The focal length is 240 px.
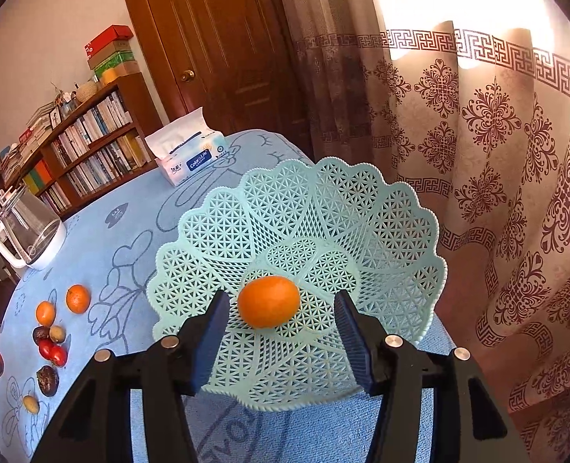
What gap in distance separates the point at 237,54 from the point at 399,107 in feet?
3.14

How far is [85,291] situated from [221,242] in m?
0.22

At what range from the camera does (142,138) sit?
1.02m

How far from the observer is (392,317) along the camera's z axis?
0.14m

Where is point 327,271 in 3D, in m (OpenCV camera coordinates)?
(0.036, 0.033, 0.201)

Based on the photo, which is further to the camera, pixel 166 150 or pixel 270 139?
pixel 270 139

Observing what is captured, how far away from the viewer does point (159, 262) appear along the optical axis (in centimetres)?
17.7

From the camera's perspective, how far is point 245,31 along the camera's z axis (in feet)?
2.98

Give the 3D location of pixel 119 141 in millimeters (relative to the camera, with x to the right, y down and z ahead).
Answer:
(-912, -508, 1039)

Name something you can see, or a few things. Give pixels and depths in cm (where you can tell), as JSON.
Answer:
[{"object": "small orange", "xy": [269, 301], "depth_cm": 15.3}, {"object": "mint lattice basket", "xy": [361, 221], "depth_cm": 21.3}, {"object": "curtain", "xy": [498, 174]}]

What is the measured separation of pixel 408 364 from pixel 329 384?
6.2 cm

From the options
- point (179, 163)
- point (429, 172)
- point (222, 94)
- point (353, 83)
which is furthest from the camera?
point (222, 94)

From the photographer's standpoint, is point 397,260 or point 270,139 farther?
point 270,139

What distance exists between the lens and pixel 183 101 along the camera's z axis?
1.13m

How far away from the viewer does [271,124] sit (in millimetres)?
1266

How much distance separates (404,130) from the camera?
1.693ft

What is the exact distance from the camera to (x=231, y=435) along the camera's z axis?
0.12 metres

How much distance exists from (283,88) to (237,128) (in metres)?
0.34
